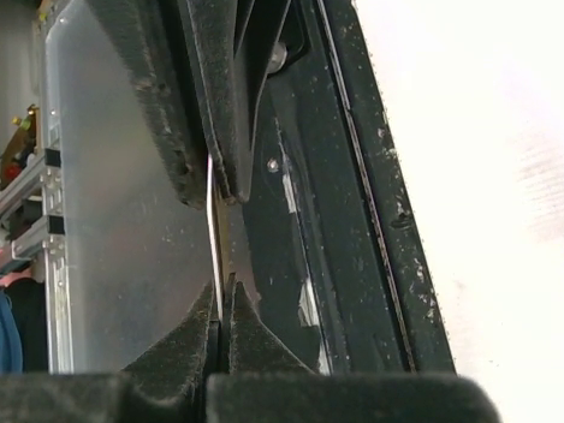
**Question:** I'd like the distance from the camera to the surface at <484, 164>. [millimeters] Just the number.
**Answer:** 311

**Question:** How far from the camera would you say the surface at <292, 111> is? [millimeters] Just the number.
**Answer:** 424

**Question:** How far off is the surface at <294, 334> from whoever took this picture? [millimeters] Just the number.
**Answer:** 390

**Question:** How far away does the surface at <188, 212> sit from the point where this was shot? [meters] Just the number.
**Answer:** 0.509

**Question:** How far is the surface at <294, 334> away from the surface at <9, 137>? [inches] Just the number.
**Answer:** 89.1

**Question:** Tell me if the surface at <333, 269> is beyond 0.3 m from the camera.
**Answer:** Yes.

